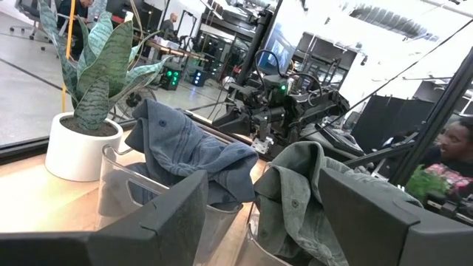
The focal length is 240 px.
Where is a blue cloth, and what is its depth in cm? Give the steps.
Position in the image: (181, 151)
Opposite edges: (133, 130), (252, 185)
Apparent size = √((252 − 133)² + (185 − 130)²) = 131 px
True size ≈ 17.4 cm
Depth = focal length × true size / apparent size = 240 × 17.4 / 131 = 31.9 cm
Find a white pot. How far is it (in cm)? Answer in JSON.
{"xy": [75, 148], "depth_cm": 33.3}
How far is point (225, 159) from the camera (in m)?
0.282
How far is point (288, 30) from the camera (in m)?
1.367
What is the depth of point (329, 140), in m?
1.169
